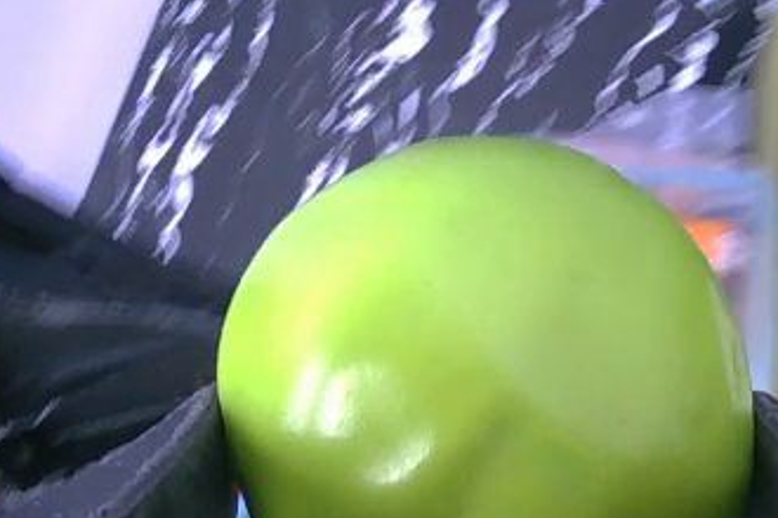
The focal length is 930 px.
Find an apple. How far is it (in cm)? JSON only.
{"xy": [486, 396], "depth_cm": 10.9}
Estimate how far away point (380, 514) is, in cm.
11.2
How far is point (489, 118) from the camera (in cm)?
52.5
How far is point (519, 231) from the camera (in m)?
0.115
